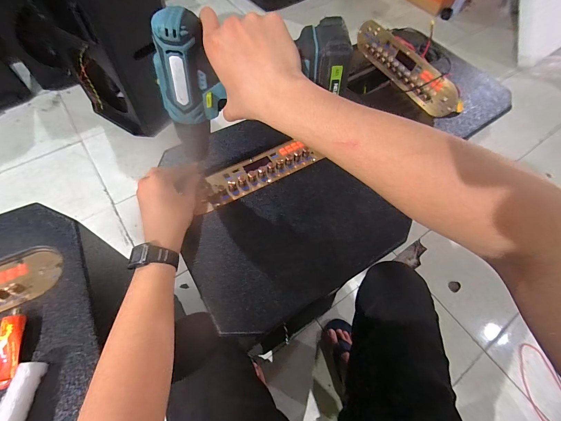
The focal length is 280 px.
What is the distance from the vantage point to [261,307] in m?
0.37

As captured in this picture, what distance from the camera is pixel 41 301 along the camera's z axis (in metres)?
0.37

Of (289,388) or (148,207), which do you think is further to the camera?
(289,388)

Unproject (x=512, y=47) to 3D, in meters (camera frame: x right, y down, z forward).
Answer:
(1.359, -0.954, 1.613)

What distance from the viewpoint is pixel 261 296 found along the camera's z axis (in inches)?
14.97

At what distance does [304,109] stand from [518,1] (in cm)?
209.6

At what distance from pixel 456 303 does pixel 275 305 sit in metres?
0.85

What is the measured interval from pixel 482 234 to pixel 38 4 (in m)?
1.35

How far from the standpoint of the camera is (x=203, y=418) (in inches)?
17.21

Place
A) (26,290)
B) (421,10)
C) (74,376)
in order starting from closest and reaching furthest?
(74,376)
(26,290)
(421,10)

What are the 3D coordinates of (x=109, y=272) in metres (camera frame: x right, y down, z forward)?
(-0.275, 0.099, 0.441)

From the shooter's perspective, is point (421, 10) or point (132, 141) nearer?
point (132, 141)

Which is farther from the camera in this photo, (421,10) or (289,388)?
(421,10)

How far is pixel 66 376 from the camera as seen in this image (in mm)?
329

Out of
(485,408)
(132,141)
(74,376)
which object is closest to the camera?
(74,376)

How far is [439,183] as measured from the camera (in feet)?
0.66

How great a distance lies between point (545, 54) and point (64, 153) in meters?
2.55

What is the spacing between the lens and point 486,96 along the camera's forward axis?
584mm

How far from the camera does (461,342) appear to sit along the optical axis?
2.988 feet

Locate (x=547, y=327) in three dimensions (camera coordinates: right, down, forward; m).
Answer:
(0.171, 0.075, 0.176)

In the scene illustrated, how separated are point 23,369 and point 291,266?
333 mm

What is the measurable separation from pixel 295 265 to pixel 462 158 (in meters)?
0.26

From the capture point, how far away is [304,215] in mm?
445
